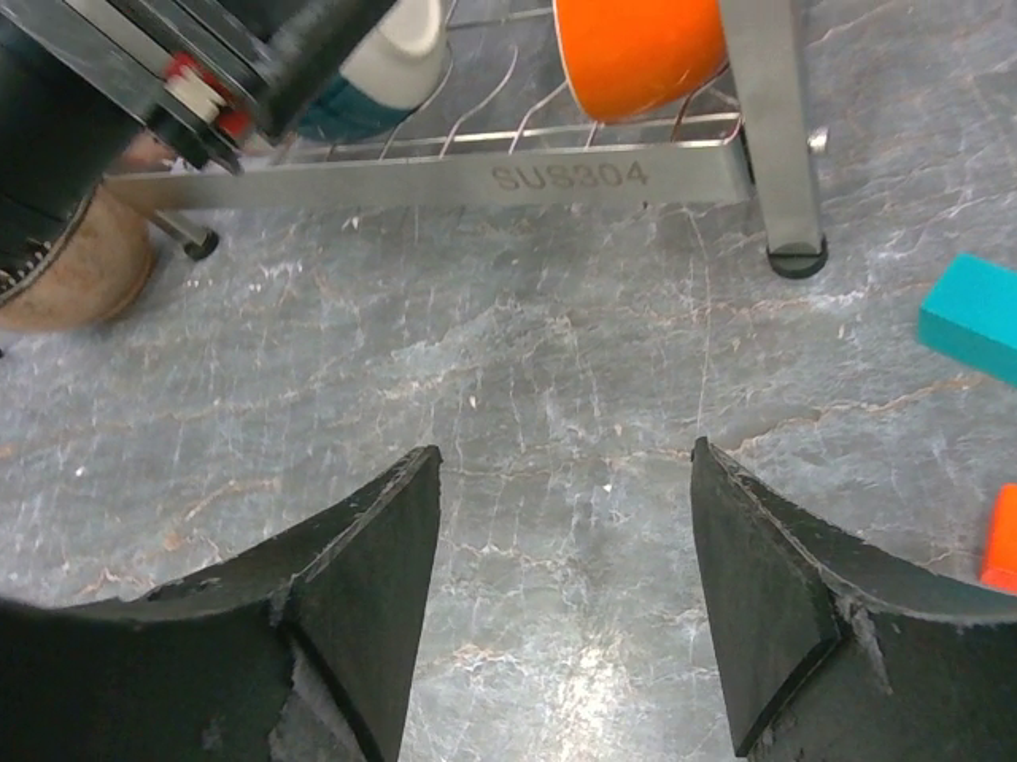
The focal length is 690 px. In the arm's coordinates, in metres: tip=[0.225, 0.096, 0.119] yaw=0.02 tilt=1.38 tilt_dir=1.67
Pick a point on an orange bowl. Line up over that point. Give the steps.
Orange bowl: pixel (642, 46)
Going straight down, the gripper lands at: (692, 567)
Error right in the image ≈ 0.019 m, ignoring height (the point only appears left of the landing spot because of the viewpoint)
Error up in the image ≈ 0.153 m
Image right, in the arm's axes = (cos(yaw), sin(yaw)) = (cos(0.02), sin(0.02)) = (1.000, 0.020)
Image up, in the arm's axes = (-sin(yaw), cos(yaw)) = (-0.020, 1.000)
Move = error right · image right + error up · image up = 0.019 · (1.000, 0.020) + 0.153 · (-0.020, 1.000) = (0.016, 0.153) m
New position = tip + move = (0.225, 0.096) + (0.016, 0.153) = (0.241, 0.249) m
Length of the move = √(0.016² + 0.153²) = 0.154 m
Lined up before the move (within 0.02 m)? 0.154 ≥ 0.02, so no
